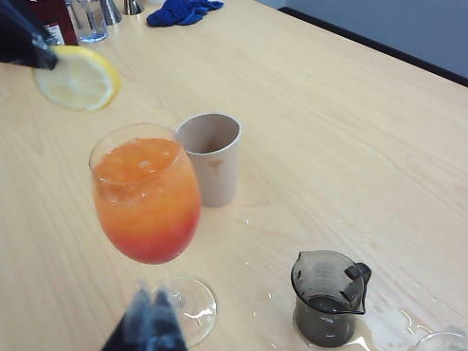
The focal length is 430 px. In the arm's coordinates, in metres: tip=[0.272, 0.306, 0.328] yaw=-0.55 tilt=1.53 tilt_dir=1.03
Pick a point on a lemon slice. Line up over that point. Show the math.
Lemon slice: at (84, 81)
Spot straight below the gripper: below the image
Gap right in the image ≈ -0.064 m
Gap up in the image ≈ 0.173 m
Image right, in the arm's axes = (cos(yaw), sin(yaw)) = (cos(-0.55), sin(-0.55)) = (0.853, -0.523)
Image up, in the arm's axes = (-sin(yaw), cos(yaw)) = (0.523, 0.853)
Move = gap right × image right + gap up × image up = -0.064 × (0.853, -0.523) + 0.173 × (0.523, 0.853) = (0.036, 0.181) m
New position = tip + move = (0.272, 0.306) + (0.036, 0.181) = (0.308, 0.487) m
Distance to move = √(0.036² + 0.181²) = 0.185 m
Lined up before moving (within 0.02 m)? 0.185 ≥ 0.02, so no
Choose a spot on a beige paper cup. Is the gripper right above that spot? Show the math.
Beige paper cup: at (208, 135)
Spot straight below the gripper: below the image
Gap right in the image ≈ 0.000 m
Gap up in the image ≈ 0.372 m
Image right, in the arm's axes = (cos(yaw), sin(yaw)) = (cos(-0.55), sin(-0.55)) = (0.853, -0.523)
Image up, in the arm's axes = (-sin(yaw), cos(yaw)) = (0.523, 0.853)
Move = gap right × image right + gap up × image up = 0.000 × (0.853, -0.523) + 0.372 × (0.523, 0.853) = (0.195, 0.317) m
New position = tip + move = (0.272, 0.306) + (0.195, 0.317) = (0.467, 0.623) m
Distance to move = √(0.195² + 0.317²) = 0.372 m
Lined up (within 0.02 m)? 0.372 ≥ 0.02, so no
